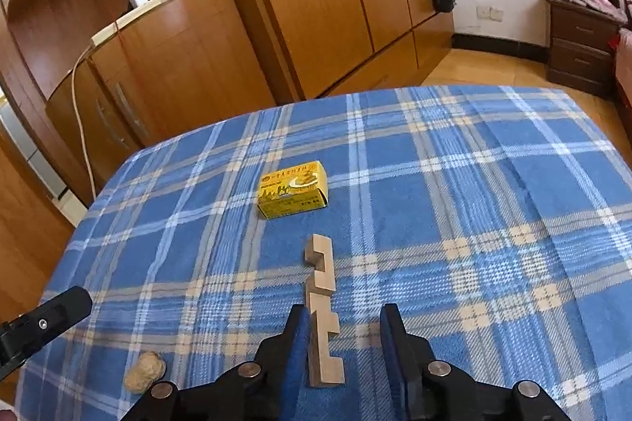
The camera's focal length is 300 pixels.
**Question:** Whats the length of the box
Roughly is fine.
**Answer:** Approx. 45mm.

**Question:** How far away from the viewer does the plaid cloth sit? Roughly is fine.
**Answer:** Approx. 151mm.

